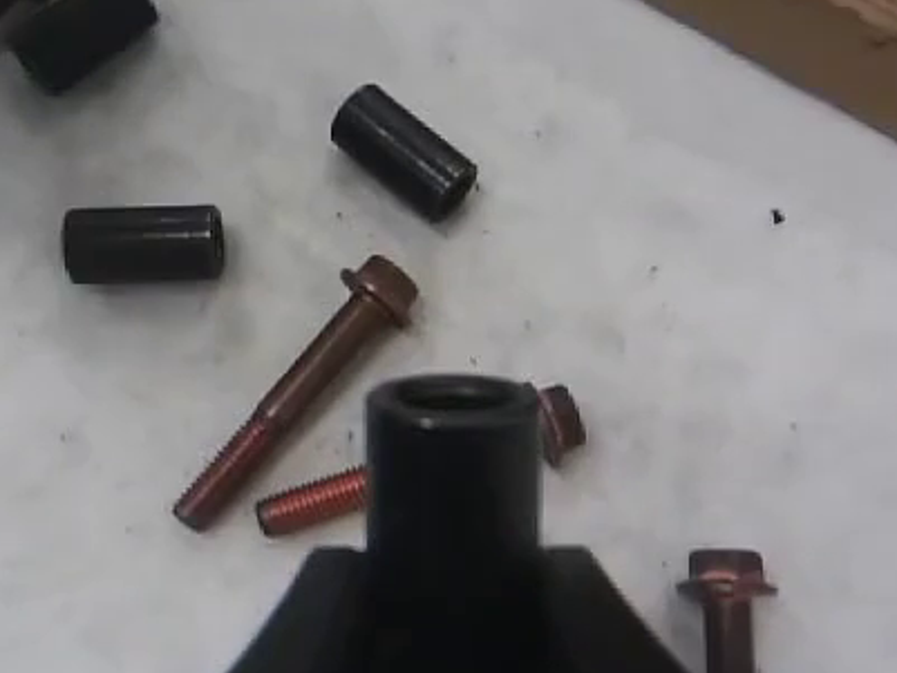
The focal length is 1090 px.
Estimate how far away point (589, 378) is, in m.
0.258
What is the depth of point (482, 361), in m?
0.259
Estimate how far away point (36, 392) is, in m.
0.255
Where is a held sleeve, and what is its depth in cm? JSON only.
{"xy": [452, 553], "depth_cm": 10.3}
